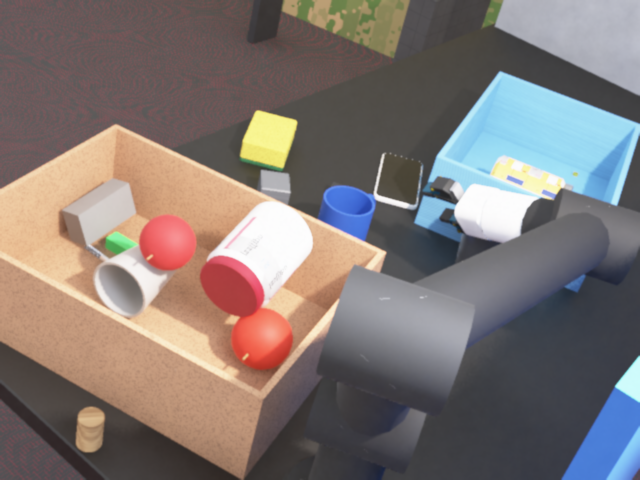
1. whether the sponge located at [268, 141] is farther from the viewer than pixel [192, 344]
Answer yes or no.
Yes.
2. What is the depth value of pixel [262, 131], in cm? Leave out the unit.
140
3. How far into the scene is the cylinder located at [90, 429], counting from the camera, in cm? Leave out the unit.
87
4. Given the phone located at [398, 181] and the jar located at [256, 259], return the one closer to the camera.
jar
5. distance the jar located at [256, 259] and the phone located at [398, 181]
Answer in cm. Leave out the unit.
51
6. what is distance between the sponge located at [268, 141] and the cylinder located at [90, 429]
Answer in cm. Leave out the unit.
63
7. Which sits further from the lens, pixel [170, 202] or pixel [177, 439]?
pixel [170, 202]
